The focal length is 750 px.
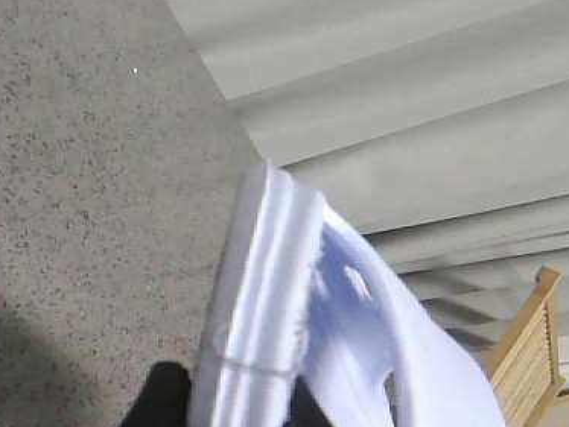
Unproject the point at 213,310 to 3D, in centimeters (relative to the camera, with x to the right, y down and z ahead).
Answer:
(-0.9, 1.3, 9.8)

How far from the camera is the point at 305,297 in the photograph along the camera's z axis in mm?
101

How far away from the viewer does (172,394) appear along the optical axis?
9.9 centimetres

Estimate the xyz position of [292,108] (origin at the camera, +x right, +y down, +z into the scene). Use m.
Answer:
(0.008, -0.101, 0.723)

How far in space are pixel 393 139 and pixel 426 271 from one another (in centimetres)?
32.9

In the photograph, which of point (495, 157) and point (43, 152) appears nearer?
point (43, 152)

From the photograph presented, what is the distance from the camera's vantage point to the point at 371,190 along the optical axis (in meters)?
0.850

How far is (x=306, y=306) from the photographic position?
0.334 feet

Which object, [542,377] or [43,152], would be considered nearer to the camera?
[43,152]

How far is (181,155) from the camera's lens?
21.79 inches

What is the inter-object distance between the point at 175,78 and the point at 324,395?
1.446 feet

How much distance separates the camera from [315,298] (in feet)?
0.532

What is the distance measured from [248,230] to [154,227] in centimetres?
38.6

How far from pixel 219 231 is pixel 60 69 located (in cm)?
23.7

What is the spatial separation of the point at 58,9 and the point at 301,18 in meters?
0.257

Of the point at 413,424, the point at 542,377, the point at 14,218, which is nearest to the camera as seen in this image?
the point at 413,424

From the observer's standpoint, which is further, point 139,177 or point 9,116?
point 139,177

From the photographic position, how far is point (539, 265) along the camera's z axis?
42.22 inches

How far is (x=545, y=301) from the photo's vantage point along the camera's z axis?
98.3 centimetres

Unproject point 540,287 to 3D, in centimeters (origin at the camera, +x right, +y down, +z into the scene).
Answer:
(32.0, 9.3, 97.6)

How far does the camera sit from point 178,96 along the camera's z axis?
0.571 m

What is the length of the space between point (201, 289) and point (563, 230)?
1.982ft

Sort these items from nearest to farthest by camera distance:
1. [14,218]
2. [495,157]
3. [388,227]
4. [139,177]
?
[14,218] < [139,177] < [495,157] < [388,227]
